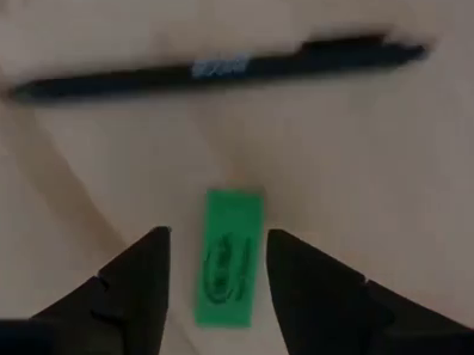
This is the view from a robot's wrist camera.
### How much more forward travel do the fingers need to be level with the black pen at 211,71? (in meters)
I'd say 0.040 m.

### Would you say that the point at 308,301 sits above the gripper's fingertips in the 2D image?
No.

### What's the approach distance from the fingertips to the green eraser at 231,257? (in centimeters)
That'd be 2.6 cm.

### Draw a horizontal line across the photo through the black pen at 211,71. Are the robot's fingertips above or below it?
The robot's fingertips appear below the black pen at 211,71 in the photo.

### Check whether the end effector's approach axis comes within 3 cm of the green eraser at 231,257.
Yes.

